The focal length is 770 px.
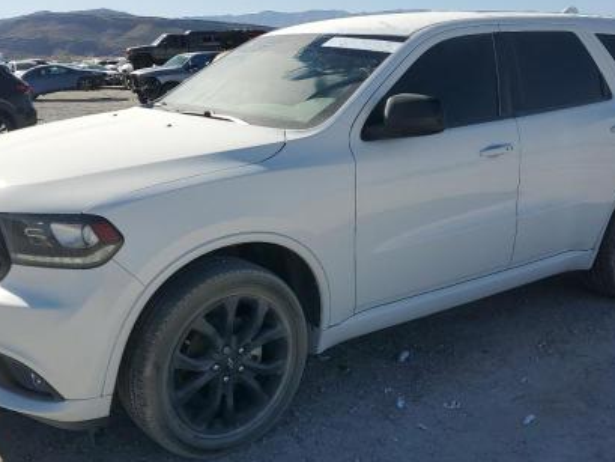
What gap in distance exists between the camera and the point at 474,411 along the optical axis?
3731mm

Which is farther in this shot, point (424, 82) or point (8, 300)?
point (424, 82)

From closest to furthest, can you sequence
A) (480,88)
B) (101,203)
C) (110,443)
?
1. (101,203)
2. (110,443)
3. (480,88)

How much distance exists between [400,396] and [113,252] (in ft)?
5.72

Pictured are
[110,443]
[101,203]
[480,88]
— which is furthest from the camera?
[480,88]

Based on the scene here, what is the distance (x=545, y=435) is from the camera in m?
3.51

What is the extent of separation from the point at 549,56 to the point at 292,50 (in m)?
1.55

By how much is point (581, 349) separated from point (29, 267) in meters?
3.10

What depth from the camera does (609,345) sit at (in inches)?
177

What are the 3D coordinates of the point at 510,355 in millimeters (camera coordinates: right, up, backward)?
(1141, -699, -4357)

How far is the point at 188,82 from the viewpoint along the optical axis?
477 centimetres

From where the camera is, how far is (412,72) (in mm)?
3842

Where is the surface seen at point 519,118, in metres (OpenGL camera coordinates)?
(1.17, 0.62, -4.23)

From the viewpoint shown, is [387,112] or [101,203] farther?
[387,112]

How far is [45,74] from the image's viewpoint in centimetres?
3229

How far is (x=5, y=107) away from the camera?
41.1ft

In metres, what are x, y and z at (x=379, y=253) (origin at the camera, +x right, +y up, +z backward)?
(0.34, -0.10, -3.62)

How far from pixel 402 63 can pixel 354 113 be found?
1.49ft

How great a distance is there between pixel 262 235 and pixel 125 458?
1130 millimetres

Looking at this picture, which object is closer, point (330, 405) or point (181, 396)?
point (181, 396)

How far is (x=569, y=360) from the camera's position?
4314mm

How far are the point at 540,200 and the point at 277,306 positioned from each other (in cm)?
181

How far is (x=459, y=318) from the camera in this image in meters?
4.87
